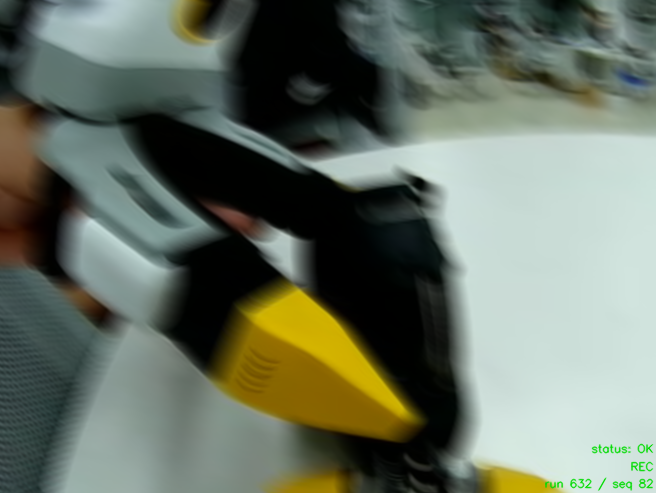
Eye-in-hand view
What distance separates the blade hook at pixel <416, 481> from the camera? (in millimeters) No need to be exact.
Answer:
108
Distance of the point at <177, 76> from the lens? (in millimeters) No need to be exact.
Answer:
114
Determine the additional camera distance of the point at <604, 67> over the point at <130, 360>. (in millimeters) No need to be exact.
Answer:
2976
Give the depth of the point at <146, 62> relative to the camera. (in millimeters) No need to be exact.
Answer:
92
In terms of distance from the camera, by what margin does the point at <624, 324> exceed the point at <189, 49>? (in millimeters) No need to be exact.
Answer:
49
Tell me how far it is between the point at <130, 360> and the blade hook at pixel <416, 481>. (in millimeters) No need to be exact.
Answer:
202
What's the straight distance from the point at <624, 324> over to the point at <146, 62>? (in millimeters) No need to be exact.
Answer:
242
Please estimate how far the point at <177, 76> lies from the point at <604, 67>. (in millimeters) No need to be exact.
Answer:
4861
